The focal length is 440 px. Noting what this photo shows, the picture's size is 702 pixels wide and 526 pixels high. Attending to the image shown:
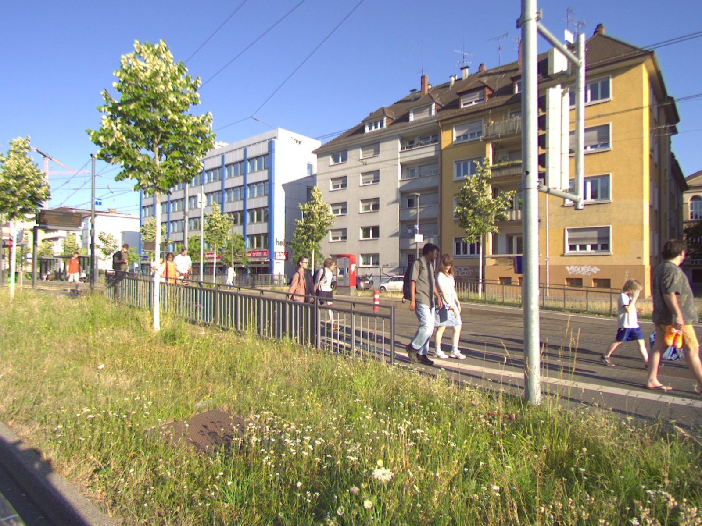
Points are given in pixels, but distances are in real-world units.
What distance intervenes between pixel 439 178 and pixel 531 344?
3276cm

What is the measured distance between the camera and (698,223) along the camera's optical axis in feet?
240

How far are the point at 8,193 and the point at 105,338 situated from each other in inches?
429

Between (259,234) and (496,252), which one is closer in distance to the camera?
(496,252)

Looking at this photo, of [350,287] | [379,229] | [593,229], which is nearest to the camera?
[350,287]

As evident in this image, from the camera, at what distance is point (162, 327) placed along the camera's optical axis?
7.63 metres

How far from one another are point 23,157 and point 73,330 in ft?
30.7

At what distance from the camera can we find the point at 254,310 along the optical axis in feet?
26.0

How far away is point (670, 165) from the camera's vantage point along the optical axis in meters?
40.4

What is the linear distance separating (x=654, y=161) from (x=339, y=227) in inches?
1077

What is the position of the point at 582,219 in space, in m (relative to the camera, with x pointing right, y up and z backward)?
(15.57, 2.88, -30.74)

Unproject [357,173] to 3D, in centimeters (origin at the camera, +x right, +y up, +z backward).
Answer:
(60, 909, -4587)

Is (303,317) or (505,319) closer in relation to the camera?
(303,317)

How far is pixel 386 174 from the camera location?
143ft

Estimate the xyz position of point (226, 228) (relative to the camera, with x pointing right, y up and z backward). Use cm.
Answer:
(-924, 249, -3175)

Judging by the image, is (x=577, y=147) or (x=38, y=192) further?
(x=38, y=192)

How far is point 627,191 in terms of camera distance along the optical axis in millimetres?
29199

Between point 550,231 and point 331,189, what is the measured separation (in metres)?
23.9

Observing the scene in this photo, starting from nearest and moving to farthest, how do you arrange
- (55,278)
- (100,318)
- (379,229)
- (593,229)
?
(100,318)
(593,229)
(379,229)
(55,278)

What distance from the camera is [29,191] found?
548 inches

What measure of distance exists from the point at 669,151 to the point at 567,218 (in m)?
16.9

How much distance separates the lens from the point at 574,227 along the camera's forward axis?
31066 mm

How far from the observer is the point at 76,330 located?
8.16m
